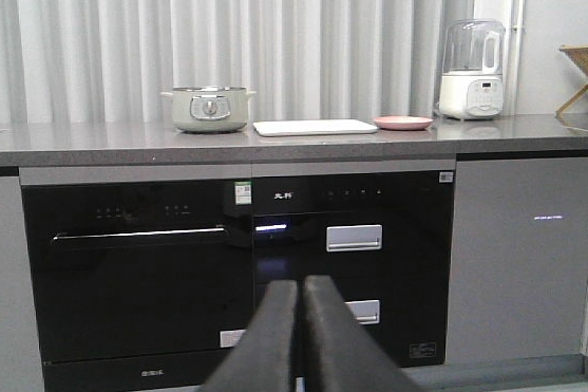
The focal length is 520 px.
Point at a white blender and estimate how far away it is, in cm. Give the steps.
Location: (471, 90)
Edges: (444, 68), (501, 69)
Apparent size = √((501 − 444)² + (69 − 68)²) = 57 px
True size ≈ 20.8 cm
Depth = focal length × true size ÷ apparent size = 520 × 20.8 ÷ 57 = 189.8 cm
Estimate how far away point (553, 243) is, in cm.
160.2
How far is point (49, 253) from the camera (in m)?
1.38
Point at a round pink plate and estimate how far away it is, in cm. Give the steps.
Location: (389, 122)
Edges: (375, 123), (431, 123)
Apparent size = 431 − 375 = 56 px
True size ≈ 17.9 cm
Depth = focal length × true size ÷ apparent size = 520 × 17.9 ÷ 56 = 166.2 cm
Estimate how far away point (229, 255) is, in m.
1.46
